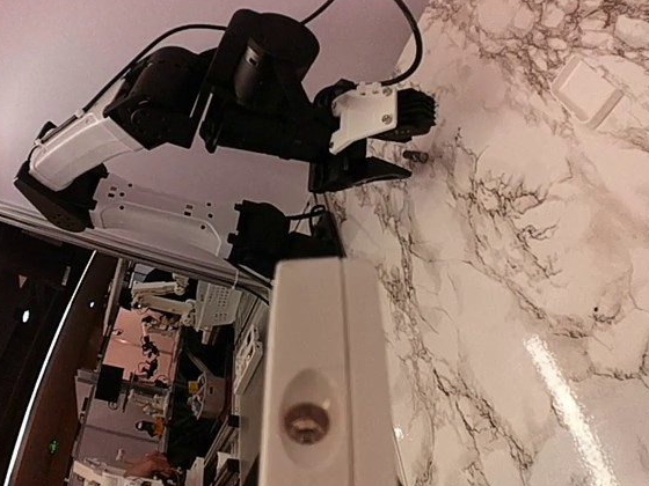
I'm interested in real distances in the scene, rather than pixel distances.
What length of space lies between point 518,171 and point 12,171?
0.857 meters

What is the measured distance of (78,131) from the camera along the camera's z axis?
324 mm

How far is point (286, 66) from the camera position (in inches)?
10.14

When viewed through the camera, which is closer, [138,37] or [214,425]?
[138,37]

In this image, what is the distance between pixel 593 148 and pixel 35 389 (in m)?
5.199

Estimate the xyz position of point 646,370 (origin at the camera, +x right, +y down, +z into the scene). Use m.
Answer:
(0.165, 0.064, 0.151)

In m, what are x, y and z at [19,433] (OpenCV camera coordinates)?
(-3.431, 2.160, 3.223)

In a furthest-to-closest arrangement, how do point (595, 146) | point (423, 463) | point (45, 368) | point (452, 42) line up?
point (45, 368)
point (452, 42)
point (595, 146)
point (423, 463)

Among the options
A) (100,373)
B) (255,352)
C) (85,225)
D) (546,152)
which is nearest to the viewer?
(546,152)

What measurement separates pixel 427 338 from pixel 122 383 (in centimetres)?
350.5

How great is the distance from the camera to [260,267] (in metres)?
0.523

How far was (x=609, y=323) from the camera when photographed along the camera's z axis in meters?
0.181

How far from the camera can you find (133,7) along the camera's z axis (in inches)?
19.74

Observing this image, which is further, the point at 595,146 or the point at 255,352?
the point at 255,352

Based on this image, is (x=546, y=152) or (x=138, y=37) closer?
(x=546, y=152)

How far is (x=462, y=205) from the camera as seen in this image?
338mm

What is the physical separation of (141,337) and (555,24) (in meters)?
4.075

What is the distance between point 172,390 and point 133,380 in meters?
0.447

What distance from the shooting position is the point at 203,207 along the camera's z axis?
1.615 feet

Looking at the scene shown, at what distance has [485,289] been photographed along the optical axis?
0.286 m

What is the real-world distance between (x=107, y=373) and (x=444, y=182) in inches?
142.39

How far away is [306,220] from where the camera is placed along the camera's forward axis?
2.312 ft

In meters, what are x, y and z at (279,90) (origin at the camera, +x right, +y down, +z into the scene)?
(-0.032, -0.112, 0.278)
